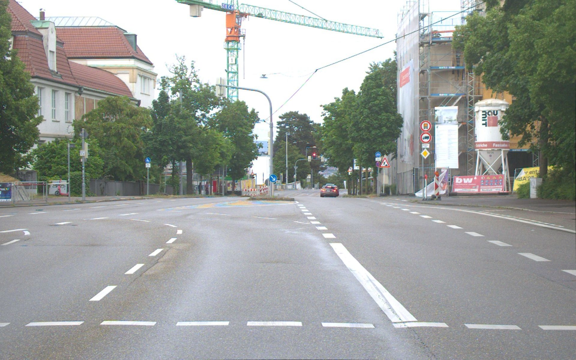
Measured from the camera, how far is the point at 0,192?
4734 centimetres

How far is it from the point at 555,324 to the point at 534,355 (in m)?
1.83

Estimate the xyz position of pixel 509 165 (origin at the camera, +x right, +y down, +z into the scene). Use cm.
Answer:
(1567, -78, 7198)

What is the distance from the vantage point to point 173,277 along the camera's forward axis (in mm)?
14150

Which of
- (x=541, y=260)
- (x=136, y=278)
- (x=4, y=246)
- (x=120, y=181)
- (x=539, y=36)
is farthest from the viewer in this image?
(x=120, y=181)

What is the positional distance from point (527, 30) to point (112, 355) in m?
34.6

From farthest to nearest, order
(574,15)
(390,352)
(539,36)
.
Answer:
(539,36) > (574,15) > (390,352)

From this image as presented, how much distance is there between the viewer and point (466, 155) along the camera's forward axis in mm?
71551

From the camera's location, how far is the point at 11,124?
60.6m

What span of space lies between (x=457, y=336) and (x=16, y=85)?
2117 inches

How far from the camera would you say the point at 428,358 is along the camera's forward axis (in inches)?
323

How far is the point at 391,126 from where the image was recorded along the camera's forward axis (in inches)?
2986

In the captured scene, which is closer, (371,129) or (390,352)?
(390,352)

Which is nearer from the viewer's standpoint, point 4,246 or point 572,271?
point 572,271

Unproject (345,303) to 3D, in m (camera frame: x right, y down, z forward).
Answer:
(0.67, 1.42, 11.53)

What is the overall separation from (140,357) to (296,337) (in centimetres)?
158

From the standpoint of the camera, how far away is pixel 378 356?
832 centimetres

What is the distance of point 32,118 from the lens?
60.3 meters

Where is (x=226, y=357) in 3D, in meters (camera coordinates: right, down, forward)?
(-0.47, 1.42, 8.11)

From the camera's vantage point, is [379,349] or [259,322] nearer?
[379,349]

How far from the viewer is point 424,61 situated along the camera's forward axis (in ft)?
252

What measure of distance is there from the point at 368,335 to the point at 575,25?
1340 inches

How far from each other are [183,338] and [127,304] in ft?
8.48
